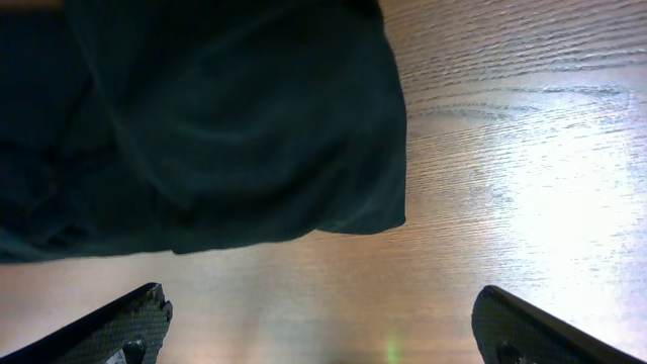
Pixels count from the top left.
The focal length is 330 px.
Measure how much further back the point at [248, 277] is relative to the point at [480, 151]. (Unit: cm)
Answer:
approximately 11.2 centimeters
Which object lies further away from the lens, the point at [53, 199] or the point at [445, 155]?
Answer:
the point at [53, 199]
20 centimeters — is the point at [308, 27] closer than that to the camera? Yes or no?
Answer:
yes
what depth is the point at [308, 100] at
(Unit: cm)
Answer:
approximately 17.5 centimeters
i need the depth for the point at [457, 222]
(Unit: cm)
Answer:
approximately 22.4 centimeters
